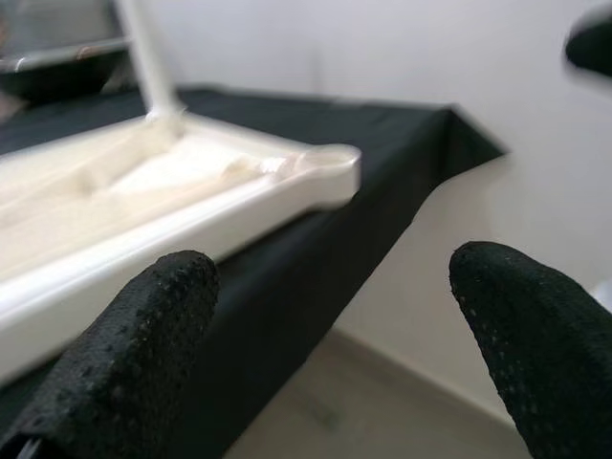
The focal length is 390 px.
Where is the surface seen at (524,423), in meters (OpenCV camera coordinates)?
(0.040, 0.037, 0.074)

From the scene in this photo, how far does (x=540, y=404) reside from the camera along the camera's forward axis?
7.0 cm

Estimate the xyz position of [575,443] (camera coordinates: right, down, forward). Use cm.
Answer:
(4.2, 3.4, 6.3)

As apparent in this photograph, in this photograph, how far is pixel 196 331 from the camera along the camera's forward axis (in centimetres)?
8.5

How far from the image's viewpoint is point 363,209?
40.6cm

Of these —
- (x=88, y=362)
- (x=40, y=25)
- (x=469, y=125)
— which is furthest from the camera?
(x=40, y=25)

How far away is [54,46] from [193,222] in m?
0.913

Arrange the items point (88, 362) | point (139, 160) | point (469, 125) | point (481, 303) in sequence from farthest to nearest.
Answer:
point (469, 125) > point (139, 160) > point (481, 303) > point (88, 362)

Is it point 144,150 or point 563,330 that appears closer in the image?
point 563,330

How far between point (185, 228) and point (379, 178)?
0.232 meters

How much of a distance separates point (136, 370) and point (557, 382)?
0.070m

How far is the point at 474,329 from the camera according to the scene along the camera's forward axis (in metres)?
0.093

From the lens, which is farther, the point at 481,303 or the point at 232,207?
the point at 232,207

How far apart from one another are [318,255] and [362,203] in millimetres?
87

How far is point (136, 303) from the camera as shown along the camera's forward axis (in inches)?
2.77

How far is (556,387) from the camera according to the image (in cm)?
6.6

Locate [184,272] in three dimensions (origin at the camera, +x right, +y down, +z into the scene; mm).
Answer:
(-28, 9, 84)

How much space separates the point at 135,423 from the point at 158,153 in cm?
47.4

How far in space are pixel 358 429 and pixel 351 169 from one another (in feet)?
2.384

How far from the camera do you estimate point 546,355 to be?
0.068m

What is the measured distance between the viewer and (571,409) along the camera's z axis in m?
0.063

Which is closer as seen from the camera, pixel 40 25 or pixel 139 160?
pixel 139 160

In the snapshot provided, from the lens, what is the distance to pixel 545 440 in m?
0.069
